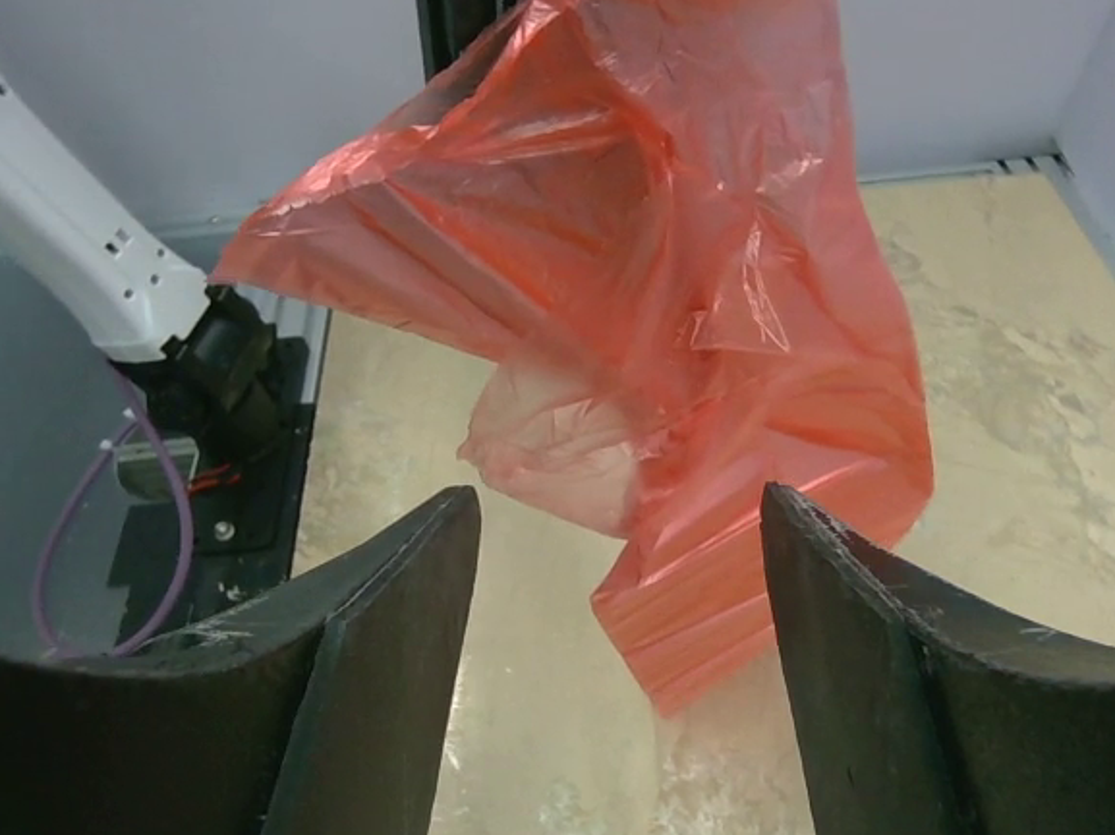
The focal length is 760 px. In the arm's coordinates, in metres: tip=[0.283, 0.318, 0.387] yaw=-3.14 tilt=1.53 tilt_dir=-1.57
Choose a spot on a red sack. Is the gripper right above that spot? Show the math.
Red sack: at (611, 205)
Going straight down, the gripper lands at: (645, 821)
Gap right in the picture ~ 0.002 m
Gap up in the picture ~ 0.021 m
Picture right, in the arm's axes = (cos(yaw), sin(yaw)) = (cos(-3.14), sin(-3.14)) = (-1.000, -0.002)
Picture up, in the arm's axes = (-sin(yaw), cos(yaw)) = (0.002, -1.000)
Move = gap right * picture right + gap up * picture up = 0.002 * (-1.000, -0.002) + 0.021 * (0.002, -1.000) = (-0.002, -0.021) m
Target = tip + move = (0.283, 0.318) + (-0.002, -0.021) = (0.281, 0.297) m
Length of the move = sqrt((-0.002)**2 + (-0.021)**2) = 0.021 m
Lined up (within 0.02 m)? 0.021 >= 0.02, so no
